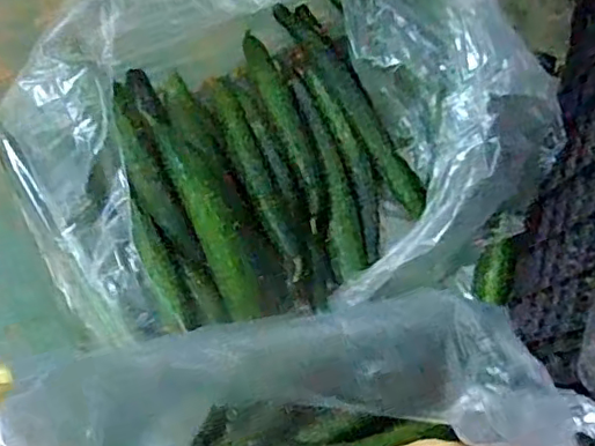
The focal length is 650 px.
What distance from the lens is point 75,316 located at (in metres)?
0.652

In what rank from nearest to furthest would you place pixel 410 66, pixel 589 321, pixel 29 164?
pixel 589 321 → pixel 29 164 → pixel 410 66

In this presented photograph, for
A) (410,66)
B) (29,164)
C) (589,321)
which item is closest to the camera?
(589,321)

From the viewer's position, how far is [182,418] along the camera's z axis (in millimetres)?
640

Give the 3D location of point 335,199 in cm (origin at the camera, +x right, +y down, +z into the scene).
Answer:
(4.4, -2.6, 77.3)

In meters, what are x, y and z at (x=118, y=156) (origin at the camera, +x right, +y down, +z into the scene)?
(-0.167, -0.061, 0.611)

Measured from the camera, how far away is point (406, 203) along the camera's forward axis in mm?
795

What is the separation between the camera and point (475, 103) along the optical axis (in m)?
0.699

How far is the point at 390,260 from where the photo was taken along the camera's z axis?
2.323 feet

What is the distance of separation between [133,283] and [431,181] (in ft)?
1.103

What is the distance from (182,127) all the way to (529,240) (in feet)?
1.358

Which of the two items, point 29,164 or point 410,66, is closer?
point 29,164

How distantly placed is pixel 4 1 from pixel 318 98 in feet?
1.395

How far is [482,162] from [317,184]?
183mm

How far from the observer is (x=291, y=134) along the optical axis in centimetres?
76.2

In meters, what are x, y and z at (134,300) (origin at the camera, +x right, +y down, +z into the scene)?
(-0.150, 0.072, 0.590)

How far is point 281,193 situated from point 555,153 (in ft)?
1.003

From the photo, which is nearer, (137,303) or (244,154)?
(137,303)

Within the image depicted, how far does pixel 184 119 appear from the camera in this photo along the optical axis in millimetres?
726

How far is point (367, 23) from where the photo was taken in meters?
0.735

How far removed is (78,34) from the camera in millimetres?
610

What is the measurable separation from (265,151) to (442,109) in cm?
20.1

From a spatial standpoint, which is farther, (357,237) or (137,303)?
(357,237)
